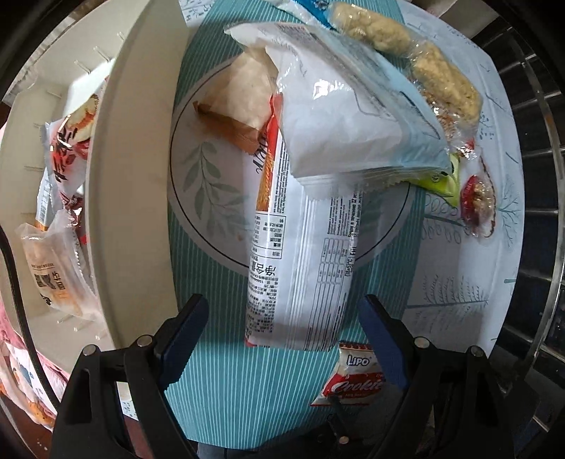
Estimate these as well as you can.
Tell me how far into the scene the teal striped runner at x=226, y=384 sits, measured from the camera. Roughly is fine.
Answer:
about 0.17 m
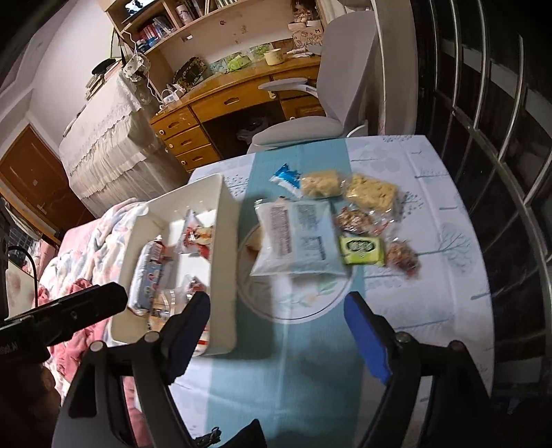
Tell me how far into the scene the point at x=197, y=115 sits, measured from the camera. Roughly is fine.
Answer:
about 1.07 m
